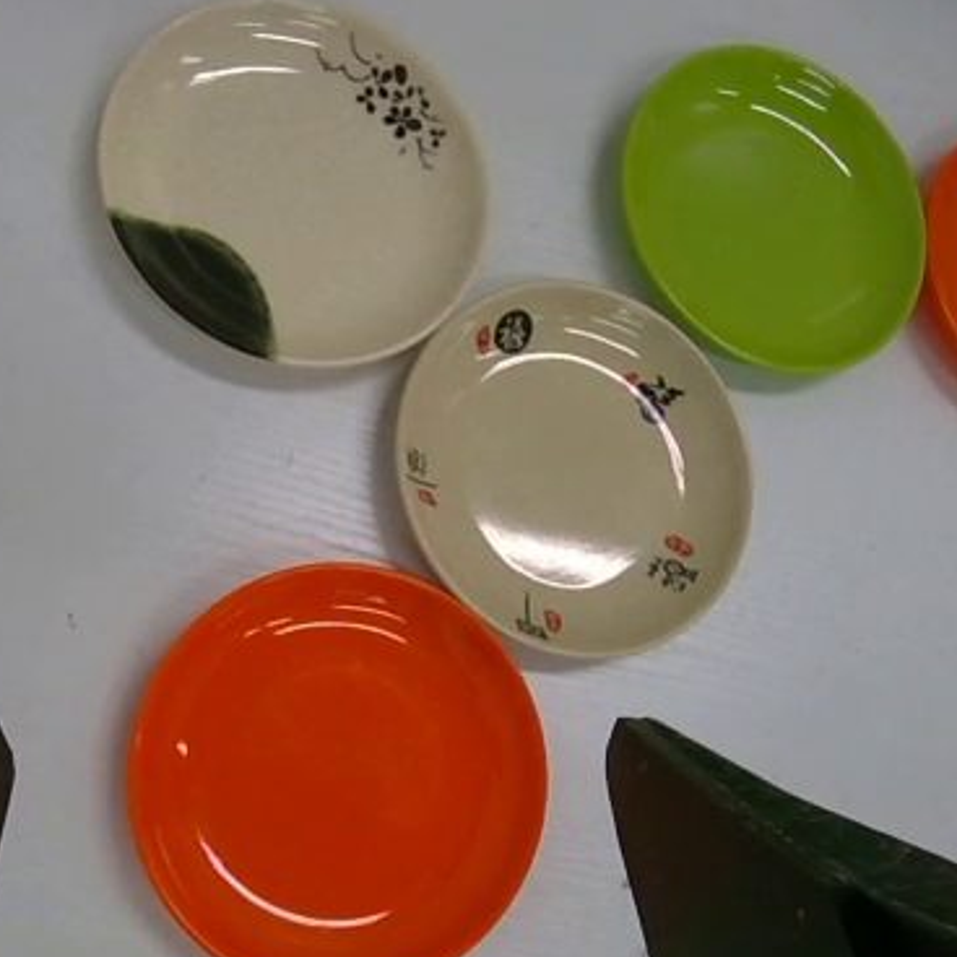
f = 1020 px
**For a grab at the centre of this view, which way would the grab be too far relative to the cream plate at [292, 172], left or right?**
right

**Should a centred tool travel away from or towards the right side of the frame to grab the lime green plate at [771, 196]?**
towards

